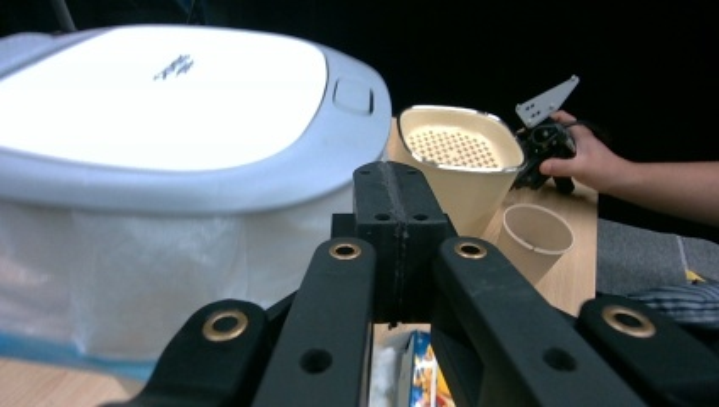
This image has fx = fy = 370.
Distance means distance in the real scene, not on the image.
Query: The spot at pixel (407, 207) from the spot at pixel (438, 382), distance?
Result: 9.8in
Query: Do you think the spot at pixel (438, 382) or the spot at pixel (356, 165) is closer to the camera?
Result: the spot at pixel (356, 165)
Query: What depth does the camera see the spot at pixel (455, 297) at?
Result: 2.8in
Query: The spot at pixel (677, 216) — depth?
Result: 19.7in
